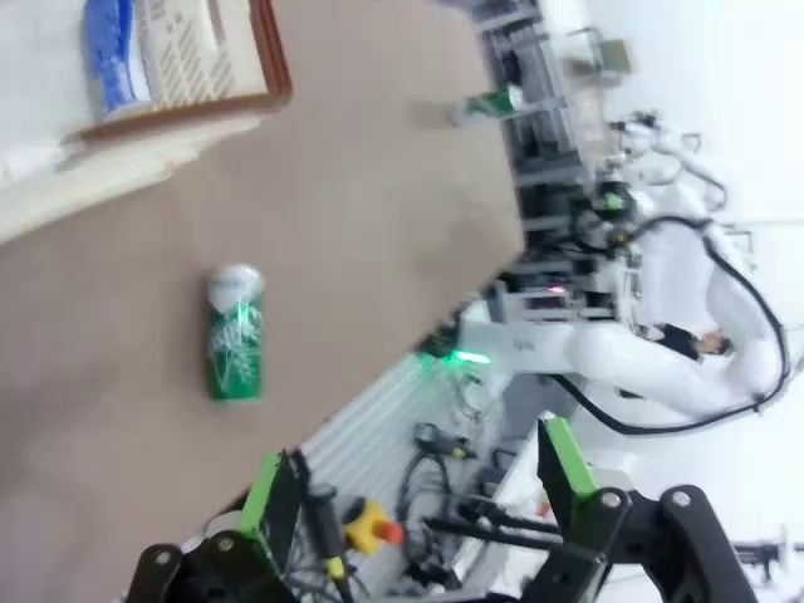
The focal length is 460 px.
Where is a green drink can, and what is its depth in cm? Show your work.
Position in the image: (235, 285)
Opposite edges: (235, 265), (235, 401)
Size in the image = 401 - 265 = 136 px
Physical size: about 13.1 cm
Distance from the camera = focal length * physical size / size in the image = 460 * 13.1 / 136 = 44.3 cm
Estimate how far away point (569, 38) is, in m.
2.285
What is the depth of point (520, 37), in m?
3.292
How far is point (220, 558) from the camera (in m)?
0.090
